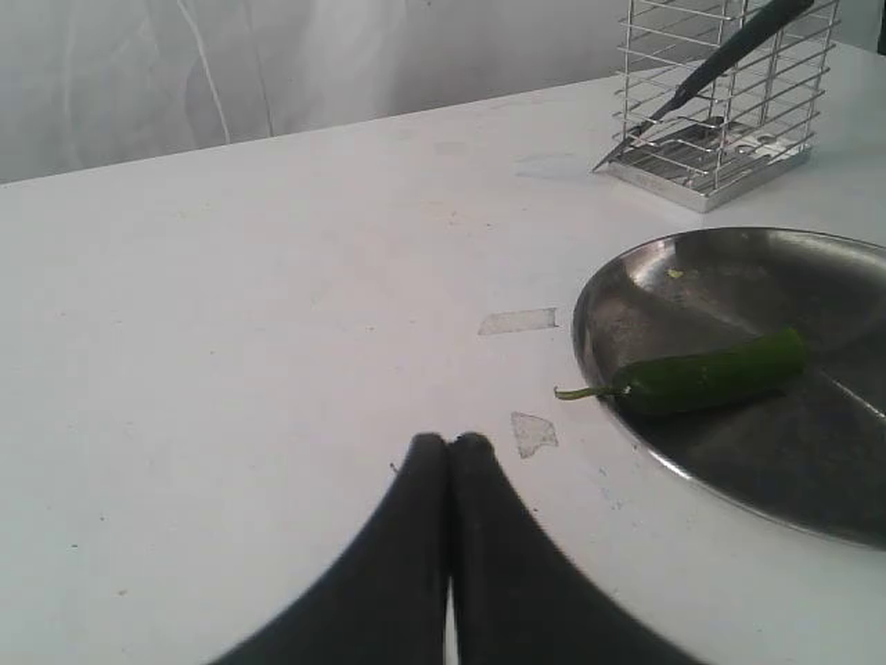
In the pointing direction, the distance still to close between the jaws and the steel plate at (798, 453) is 178 mm.
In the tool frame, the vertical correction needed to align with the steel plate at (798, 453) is 109 mm down.
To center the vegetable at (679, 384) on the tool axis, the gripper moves 115 mm to the right and 84 mm down.
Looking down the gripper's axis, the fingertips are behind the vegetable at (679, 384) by 199 mm.
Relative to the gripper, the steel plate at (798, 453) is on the right.
